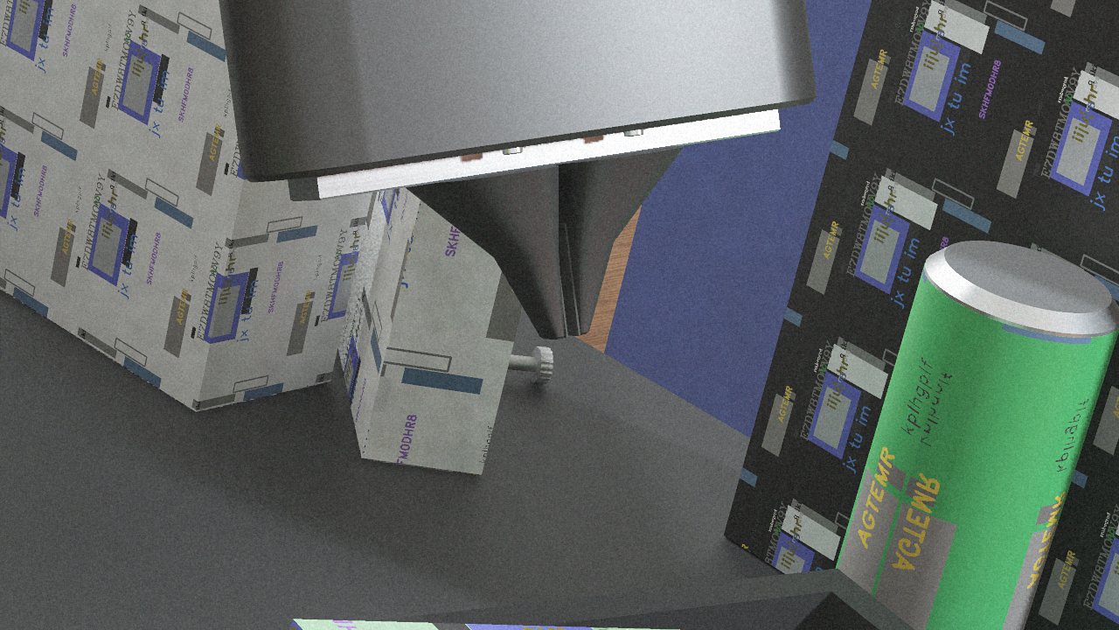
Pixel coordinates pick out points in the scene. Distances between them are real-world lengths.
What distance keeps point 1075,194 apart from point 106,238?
299 millimetres

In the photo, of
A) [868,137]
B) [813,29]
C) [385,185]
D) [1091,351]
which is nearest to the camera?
[385,185]

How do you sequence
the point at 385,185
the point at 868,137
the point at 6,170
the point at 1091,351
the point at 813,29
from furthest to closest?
the point at 813,29 → the point at 6,170 → the point at 868,137 → the point at 1091,351 → the point at 385,185

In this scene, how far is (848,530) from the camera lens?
0.865 meters

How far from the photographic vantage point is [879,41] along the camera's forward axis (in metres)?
0.905

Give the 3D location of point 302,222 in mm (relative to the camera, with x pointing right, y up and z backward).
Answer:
(-77, 28, -963)

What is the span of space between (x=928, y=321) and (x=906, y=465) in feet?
0.127

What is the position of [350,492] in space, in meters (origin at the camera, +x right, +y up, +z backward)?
(-0.061, -0.052, -0.939)

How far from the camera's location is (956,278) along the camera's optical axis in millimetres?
825

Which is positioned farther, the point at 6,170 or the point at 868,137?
the point at 6,170

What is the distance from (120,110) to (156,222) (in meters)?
0.036

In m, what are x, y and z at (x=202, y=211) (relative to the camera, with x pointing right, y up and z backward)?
(-0.105, 0.031, -0.948)

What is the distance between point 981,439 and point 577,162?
0.132m

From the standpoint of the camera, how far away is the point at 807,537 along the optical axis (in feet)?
3.102

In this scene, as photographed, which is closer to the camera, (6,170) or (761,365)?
(6,170)

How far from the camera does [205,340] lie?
0.956m

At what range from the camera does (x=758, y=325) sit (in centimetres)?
261.3

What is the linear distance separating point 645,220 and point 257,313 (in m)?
1.724

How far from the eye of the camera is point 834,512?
937 mm

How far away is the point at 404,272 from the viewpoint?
0.937 meters

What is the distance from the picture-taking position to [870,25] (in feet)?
2.976

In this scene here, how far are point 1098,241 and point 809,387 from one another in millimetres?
112

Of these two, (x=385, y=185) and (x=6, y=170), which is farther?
(x=6, y=170)
